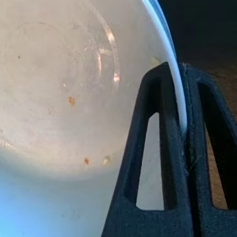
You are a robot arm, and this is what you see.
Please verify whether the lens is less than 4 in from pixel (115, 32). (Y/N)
N.
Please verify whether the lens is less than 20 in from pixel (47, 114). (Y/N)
Y.
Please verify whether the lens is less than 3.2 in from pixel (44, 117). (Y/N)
N.
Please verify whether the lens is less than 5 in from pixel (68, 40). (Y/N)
N.
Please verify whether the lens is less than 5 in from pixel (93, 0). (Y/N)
N.
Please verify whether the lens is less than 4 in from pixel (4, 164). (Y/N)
N.
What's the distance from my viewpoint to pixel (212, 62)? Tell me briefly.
Depth: 8.4 in.
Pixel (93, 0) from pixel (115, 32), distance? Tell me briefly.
roughly 0.6 in
